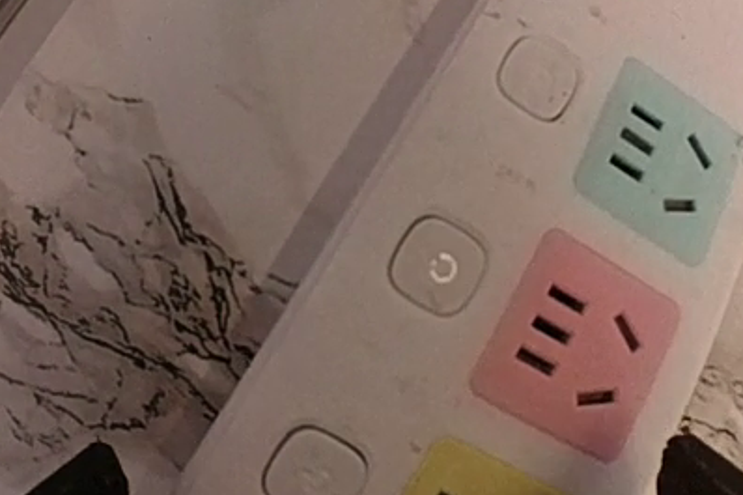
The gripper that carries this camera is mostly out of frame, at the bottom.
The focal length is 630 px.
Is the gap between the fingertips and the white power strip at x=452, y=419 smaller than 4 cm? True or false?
True.
